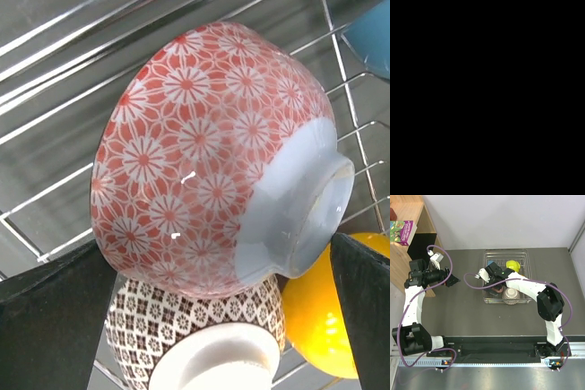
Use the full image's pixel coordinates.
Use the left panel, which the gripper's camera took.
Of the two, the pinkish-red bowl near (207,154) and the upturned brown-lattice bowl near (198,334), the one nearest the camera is the pinkish-red bowl.
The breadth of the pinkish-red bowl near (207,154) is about 0.089m.
